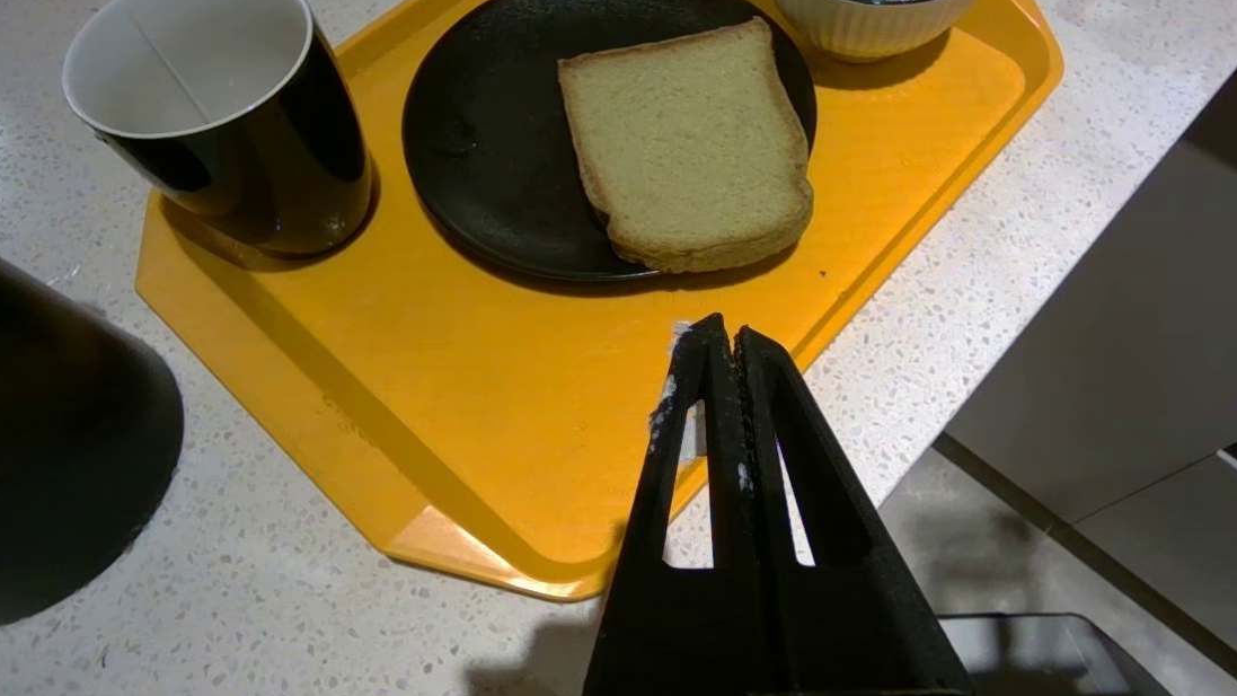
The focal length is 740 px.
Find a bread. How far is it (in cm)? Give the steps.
Pixel: (689, 141)
Endpoints: (581, 178), (802, 130)
Apparent span = sqrt((802 - 581)^2 + (178 - 130)^2) = 226 px
Real span ≈ 10.4 cm
Distance from the camera = focal length * real span / apparent span = 740 * 10.4 / 226 = 34.1 cm
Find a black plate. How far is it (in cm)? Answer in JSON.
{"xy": [484, 119], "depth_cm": 37.5}
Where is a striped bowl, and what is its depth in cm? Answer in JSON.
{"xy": [869, 6], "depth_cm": 33.9}
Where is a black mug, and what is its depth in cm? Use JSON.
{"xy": [203, 85], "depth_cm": 31.4}
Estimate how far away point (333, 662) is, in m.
0.278
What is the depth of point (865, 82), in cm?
39.8
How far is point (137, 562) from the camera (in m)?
0.296
